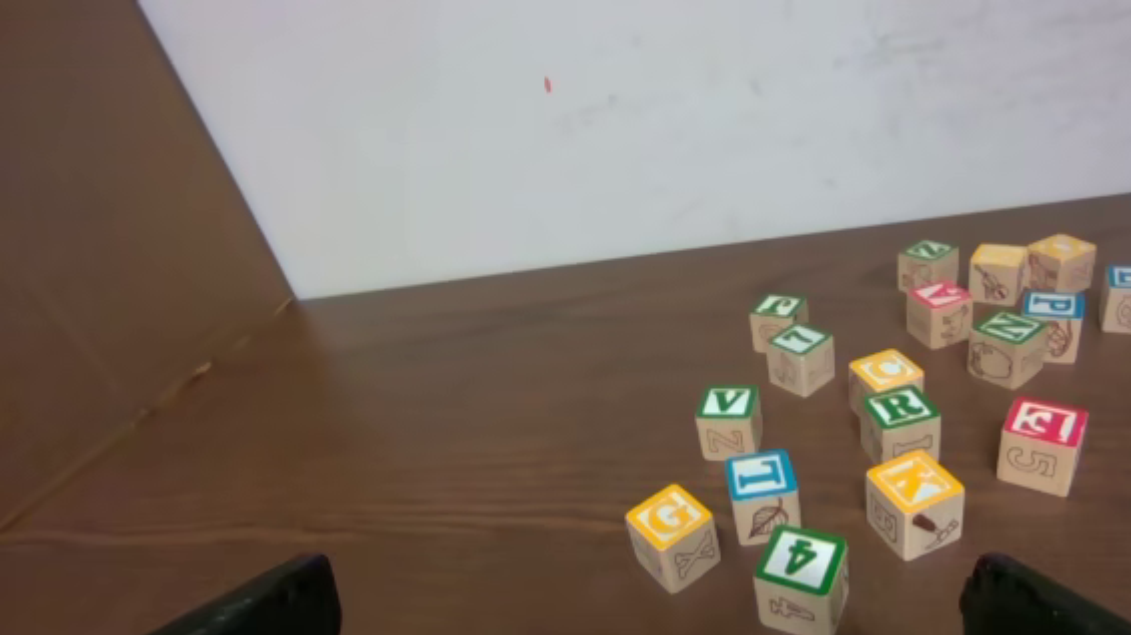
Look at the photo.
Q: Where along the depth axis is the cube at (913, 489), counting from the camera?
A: ~27.6 centimetres
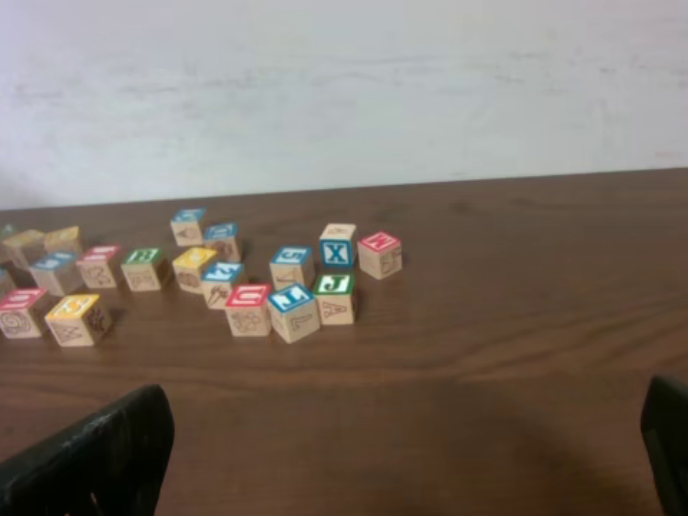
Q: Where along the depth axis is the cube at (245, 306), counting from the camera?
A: ~35.9 centimetres
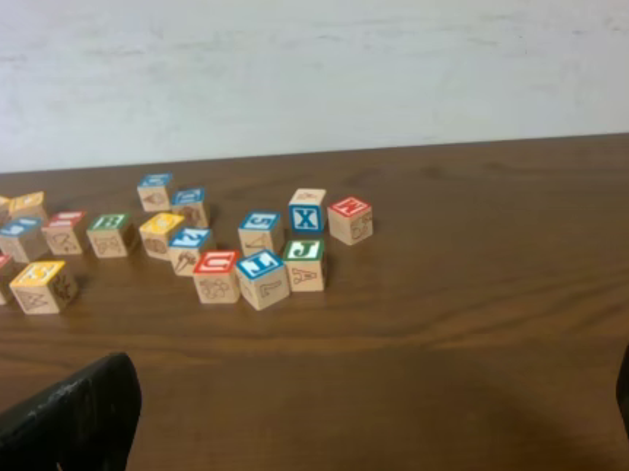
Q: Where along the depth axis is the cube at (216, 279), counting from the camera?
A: ~36.1 centimetres
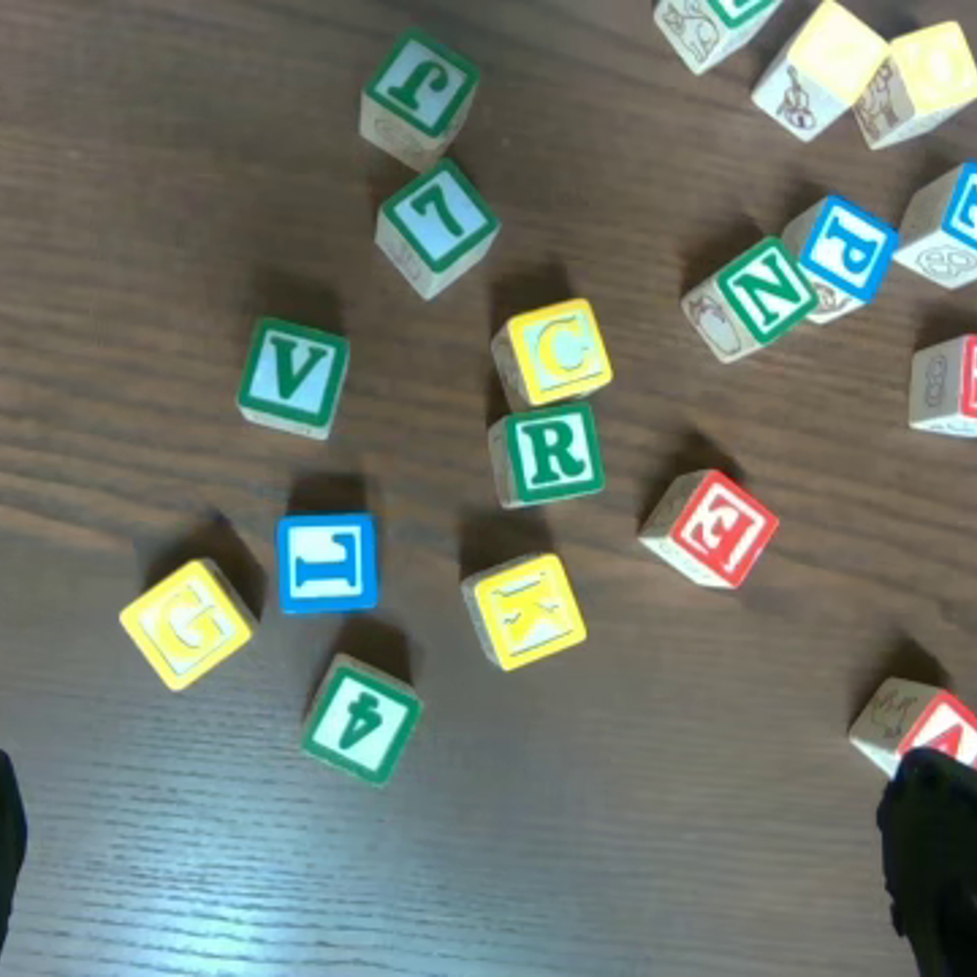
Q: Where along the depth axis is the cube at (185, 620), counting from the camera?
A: ~27.1 centimetres
